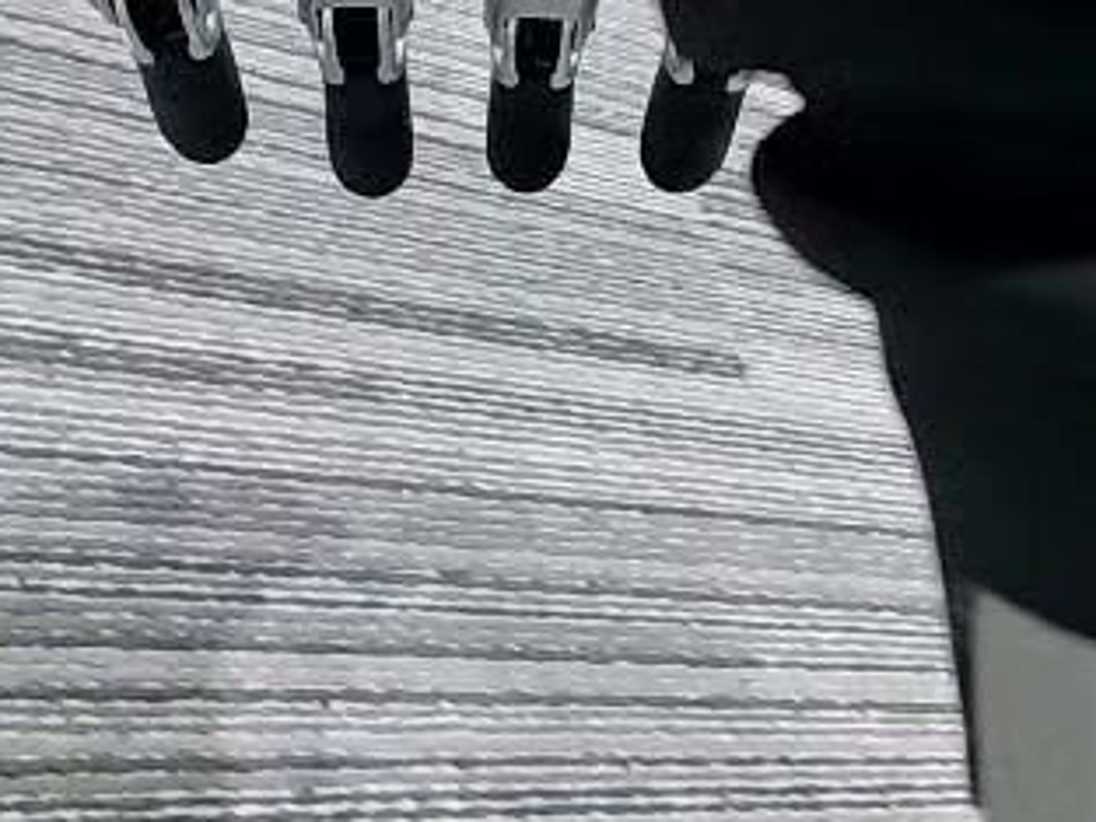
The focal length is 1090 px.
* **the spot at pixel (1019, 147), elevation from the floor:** 25.9 cm.
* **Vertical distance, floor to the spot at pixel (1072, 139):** 26.1 cm.
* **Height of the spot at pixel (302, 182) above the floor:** 0.0 cm.
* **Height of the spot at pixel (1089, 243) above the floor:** 25.9 cm.
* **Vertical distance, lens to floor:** 28.2 cm.
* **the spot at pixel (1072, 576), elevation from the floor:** 24.4 cm.
